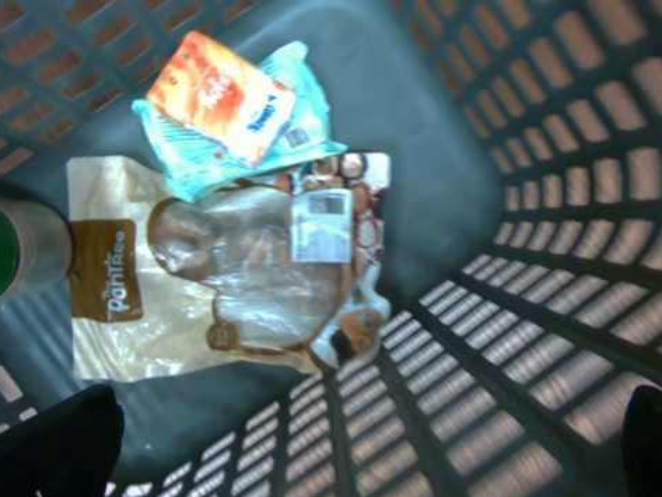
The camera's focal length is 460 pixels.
Estimate how far the pale green packet sits to the left or right of the gripper tips. In centimeters, please. 10.0 centimeters left.
You're looking through the wrist camera. How would you move to aim straight at the basket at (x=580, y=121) in centimeters? 11.0 centimeters right; 3.4 centimeters up.
Determine the left-right offset of the white label at (x=321, y=207) from the fingertips. In centimeters, please. 2.1 centimeters left.
How far does the TCP still need to travel forward to reach the level of the pale green packet in centimeters? About 22.8 centimeters.
Along the gripper's pointing direction, how far is the fingertip plane from the basket in centimeters? About 15.4 centimeters.
